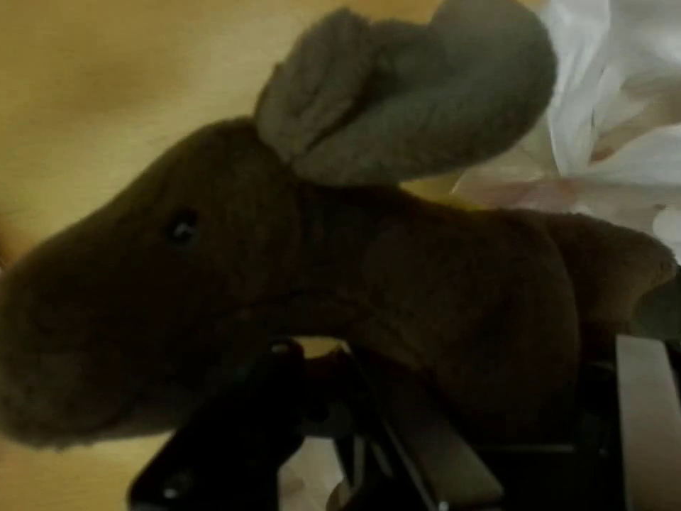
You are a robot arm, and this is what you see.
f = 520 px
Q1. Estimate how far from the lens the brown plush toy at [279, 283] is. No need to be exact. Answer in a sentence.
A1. The camera is 11cm from the brown plush toy at [279, 283].

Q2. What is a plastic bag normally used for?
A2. Carrying or holding items.

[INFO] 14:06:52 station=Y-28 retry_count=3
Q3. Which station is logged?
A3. The logged station is Y-28.

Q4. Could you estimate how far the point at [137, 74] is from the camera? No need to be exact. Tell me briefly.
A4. Somewhere near 39cm.

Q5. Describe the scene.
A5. A brown stuffed animal with lighter antlers or ears lies on its side on a tan, wood-like surface. Dark gripper parts reach in from the bottom, and crumpled white plastic is at the upper right. The picture is dim and a little blurry.

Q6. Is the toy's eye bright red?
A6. No, its eye is dark.

